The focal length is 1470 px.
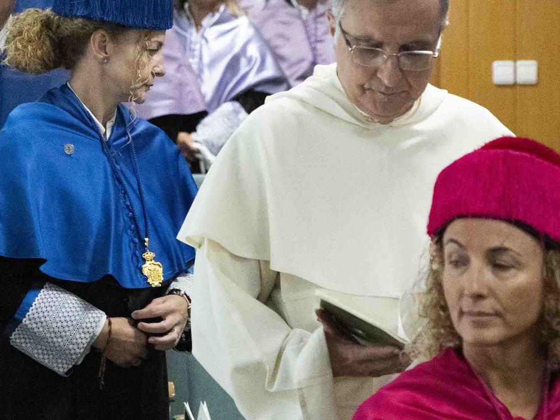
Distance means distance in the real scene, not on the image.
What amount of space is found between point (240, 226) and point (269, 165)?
5.1 inches

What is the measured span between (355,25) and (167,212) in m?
0.81

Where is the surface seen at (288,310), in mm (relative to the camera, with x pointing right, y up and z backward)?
(15, -178, -2604)

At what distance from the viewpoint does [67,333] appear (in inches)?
116

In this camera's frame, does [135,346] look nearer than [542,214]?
No

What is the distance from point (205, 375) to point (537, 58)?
168 inches

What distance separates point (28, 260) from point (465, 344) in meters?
1.13

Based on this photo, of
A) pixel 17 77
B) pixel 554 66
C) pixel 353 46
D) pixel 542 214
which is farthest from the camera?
pixel 554 66

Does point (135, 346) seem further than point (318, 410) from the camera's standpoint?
Yes

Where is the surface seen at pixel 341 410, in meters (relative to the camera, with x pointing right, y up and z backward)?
(0.11, -0.35, -2.55)

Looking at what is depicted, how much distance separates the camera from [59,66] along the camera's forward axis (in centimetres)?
318

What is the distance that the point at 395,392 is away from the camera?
218cm

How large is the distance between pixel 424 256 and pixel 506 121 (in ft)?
17.7

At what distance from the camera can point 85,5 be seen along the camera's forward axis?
121 inches

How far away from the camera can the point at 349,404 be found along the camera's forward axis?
8.40 feet

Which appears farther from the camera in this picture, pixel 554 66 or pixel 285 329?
pixel 554 66

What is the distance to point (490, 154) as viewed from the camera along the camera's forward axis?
220 centimetres

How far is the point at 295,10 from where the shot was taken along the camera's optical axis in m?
6.95

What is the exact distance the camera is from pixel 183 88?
20.2ft

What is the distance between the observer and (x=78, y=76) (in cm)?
314

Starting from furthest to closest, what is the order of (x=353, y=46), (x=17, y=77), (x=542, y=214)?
(x=17, y=77) > (x=353, y=46) > (x=542, y=214)

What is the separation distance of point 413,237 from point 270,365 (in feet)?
1.23

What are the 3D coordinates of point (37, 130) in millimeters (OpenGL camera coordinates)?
(-507, 165, -3035)
